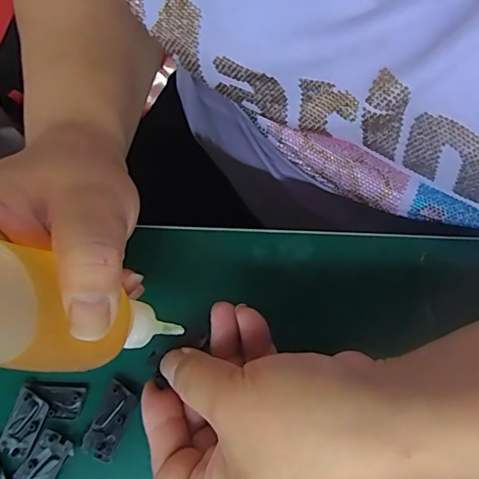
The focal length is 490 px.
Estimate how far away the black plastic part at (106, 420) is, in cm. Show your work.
Edge pixels: (125, 386), (93, 457)
Physical size ≈ 3.9 cm
Apparent size = sqrt((125 - 93)^2 + (457 - 386)^2) = 78 px
Depth = focal length * physical size / apparent size = 490 * 3.9 / 78 = 24.5 cm
